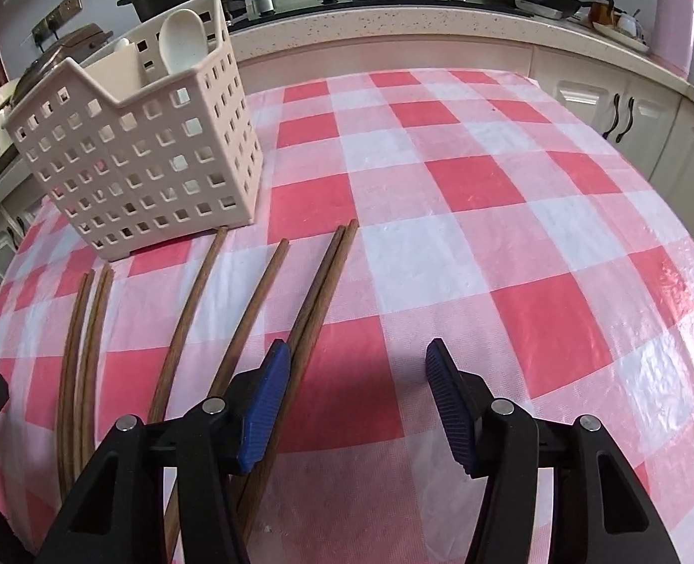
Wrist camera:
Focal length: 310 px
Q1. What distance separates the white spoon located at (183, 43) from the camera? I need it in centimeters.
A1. Looks like 13.4 centimeters.

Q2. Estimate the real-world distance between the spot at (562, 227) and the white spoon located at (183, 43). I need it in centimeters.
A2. Looks like 27.3 centimeters.

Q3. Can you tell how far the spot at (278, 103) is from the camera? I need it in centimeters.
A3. Estimated at 31.3 centimeters.

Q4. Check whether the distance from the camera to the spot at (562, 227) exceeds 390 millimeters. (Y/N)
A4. N

